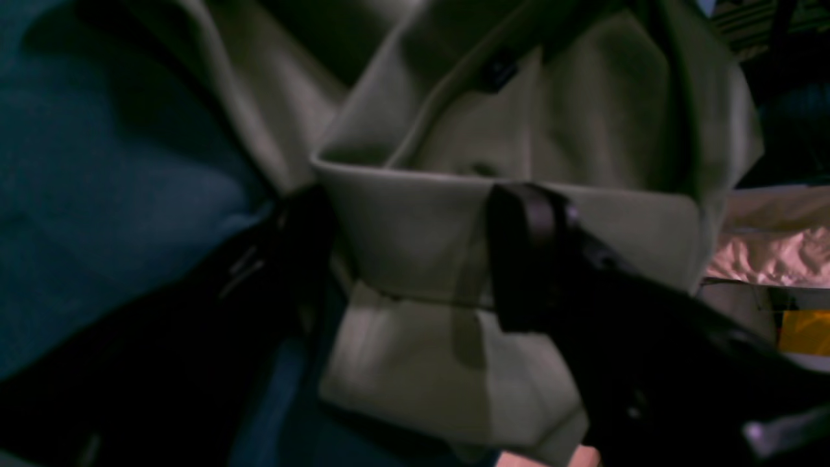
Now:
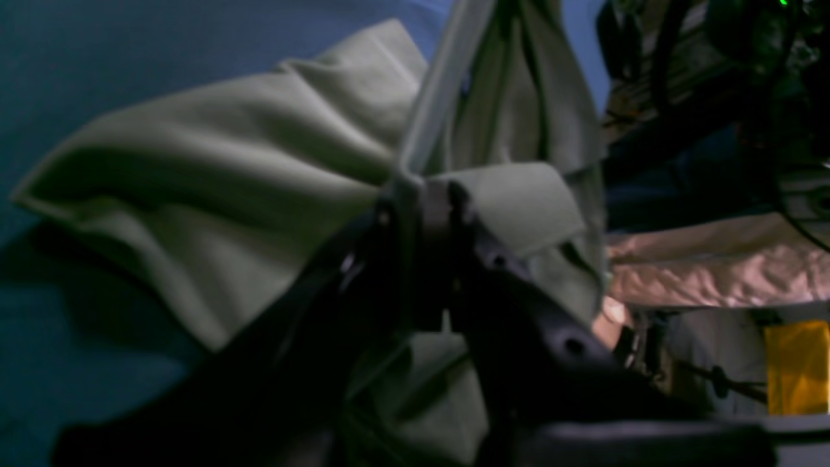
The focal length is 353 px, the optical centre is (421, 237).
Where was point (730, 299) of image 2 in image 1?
[760, 276]
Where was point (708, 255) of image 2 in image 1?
[750, 229]
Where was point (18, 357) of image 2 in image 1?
[41, 148]
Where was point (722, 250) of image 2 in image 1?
[765, 225]
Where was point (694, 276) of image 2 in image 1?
[729, 248]
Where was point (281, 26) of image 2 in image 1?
out of view
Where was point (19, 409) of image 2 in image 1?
[42, 208]
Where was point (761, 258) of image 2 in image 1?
[801, 237]
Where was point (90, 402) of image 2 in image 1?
[123, 217]
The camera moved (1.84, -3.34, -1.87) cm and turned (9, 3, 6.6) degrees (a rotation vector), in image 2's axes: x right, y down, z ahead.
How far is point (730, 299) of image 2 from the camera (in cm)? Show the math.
Same point in image 1: (760, 276)
Lens distortion: small
Without the rotation = (760, 276) rotated by (-9, -3, -6.6) degrees = (738, 292)
Parallax in x = 738 - 730 = 8 px, too small to triangulate
Estimated depth ≈ 137.4 cm
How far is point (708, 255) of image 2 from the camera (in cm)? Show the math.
Same point in image 1: (750, 229)
Lens distortion: small
Without the rotation = (750, 229) rotated by (-9, -3, -6.6) degrees = (717, 248)
Parallax in x = 717 - 708 = 9 px, too small to triangulate
Estimated depth ≈ 145.2 cm
